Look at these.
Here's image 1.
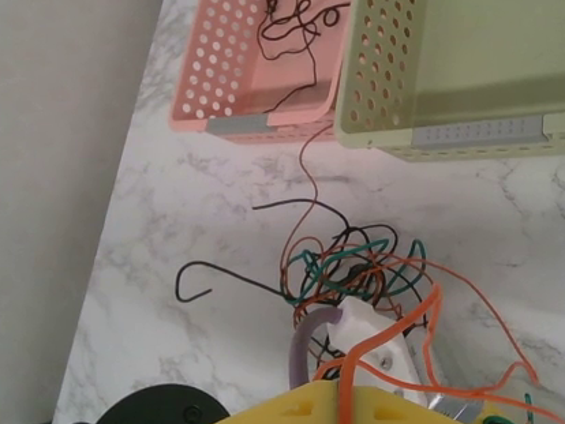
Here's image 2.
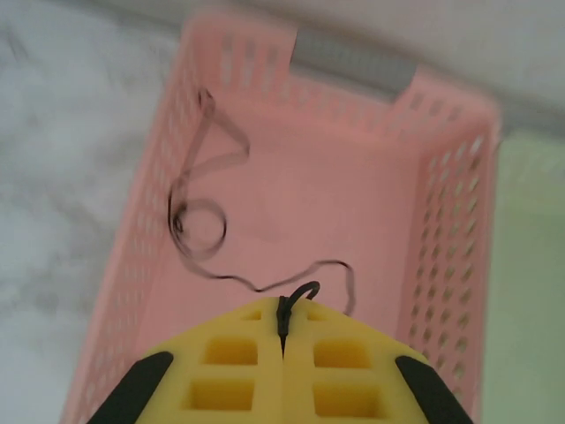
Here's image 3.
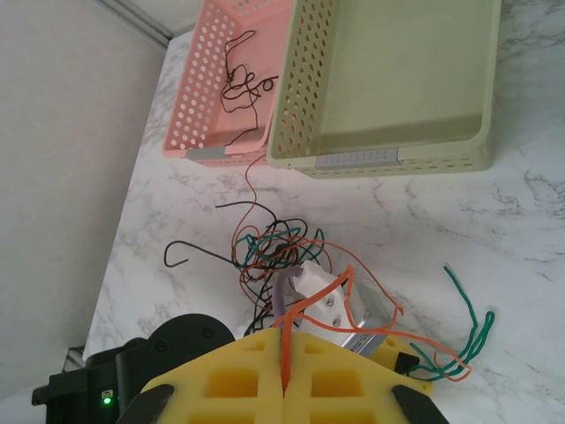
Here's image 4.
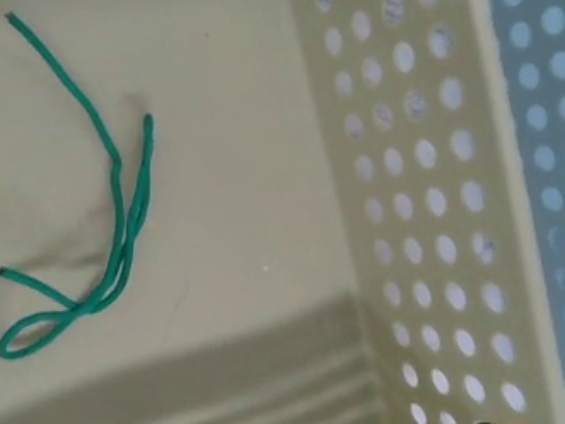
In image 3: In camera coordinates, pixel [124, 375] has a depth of 7.5 in.
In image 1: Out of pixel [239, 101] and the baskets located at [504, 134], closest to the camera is the baskets located at [504, 134].
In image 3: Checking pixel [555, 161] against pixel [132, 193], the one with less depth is pixel [555, 161].
